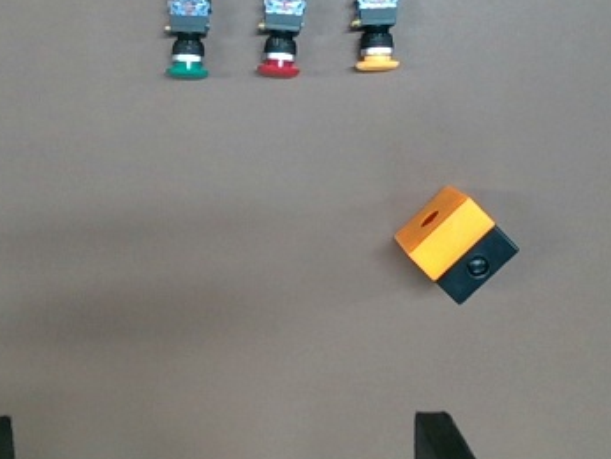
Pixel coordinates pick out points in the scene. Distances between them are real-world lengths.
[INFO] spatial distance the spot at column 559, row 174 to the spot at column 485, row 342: 7 inches.
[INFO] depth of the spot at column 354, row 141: 25 inches.
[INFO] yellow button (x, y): column 377, row 25
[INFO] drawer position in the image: Not visible.
